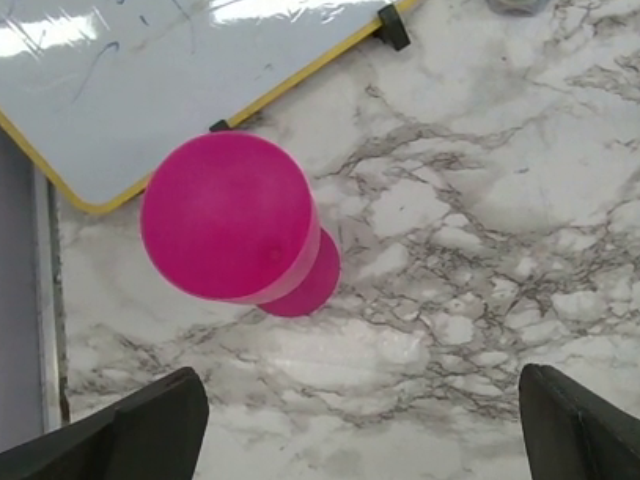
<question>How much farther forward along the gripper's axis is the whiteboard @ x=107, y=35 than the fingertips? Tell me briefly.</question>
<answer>Looks like 31cm.</answer>
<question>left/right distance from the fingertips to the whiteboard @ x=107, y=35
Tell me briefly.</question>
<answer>Close to 18cm left.</answer>
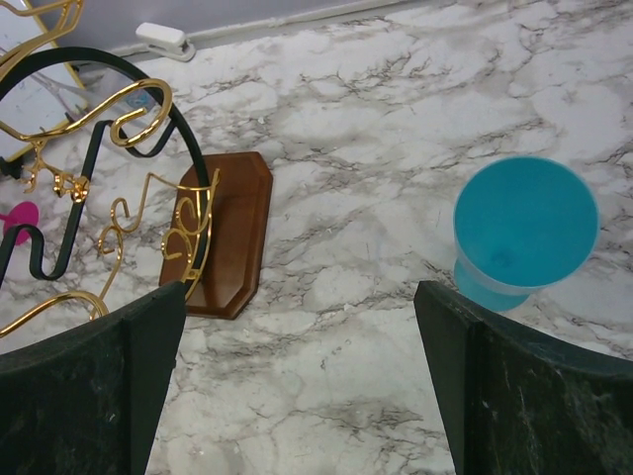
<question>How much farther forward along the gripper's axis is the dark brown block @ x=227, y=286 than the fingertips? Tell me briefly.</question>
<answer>Looks like 17cm.</answer>
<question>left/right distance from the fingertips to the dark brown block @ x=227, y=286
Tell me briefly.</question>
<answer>Close to 10cm left.</answer>
